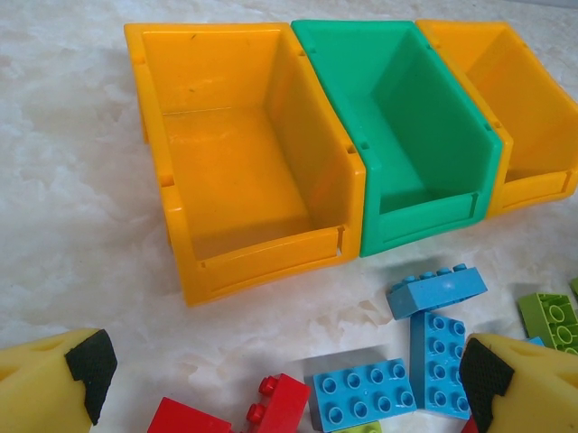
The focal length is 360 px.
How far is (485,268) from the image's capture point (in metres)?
0.306

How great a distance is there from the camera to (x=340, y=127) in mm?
231

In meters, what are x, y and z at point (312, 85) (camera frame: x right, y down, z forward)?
(0.021, -0.093, 0.246)

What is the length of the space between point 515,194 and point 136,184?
0.309 meters

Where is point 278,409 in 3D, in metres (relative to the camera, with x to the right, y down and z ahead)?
(-0.002, 0.103, 0.190)

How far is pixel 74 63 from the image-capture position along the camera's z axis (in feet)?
0.994

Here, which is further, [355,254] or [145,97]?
[355,254]

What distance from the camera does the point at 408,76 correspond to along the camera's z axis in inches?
12.55

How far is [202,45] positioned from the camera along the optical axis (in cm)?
25.3

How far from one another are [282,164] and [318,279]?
0.335 feet

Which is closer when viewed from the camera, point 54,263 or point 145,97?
point 145,97

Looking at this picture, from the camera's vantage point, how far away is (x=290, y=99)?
0.897 feet

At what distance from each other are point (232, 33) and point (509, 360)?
0.258 metres

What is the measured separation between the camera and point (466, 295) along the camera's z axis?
0.252 meters

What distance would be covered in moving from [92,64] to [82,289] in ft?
0.663

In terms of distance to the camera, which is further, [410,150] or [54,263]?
[410,150]

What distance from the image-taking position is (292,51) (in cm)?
25.7

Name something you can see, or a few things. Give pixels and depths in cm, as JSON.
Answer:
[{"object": "blue lego", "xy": [361, 397], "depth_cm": 21.5}, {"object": "green bin", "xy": [424, 217], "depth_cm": 26.7}, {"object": "red lego", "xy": [289, 405], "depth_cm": 19.3}]
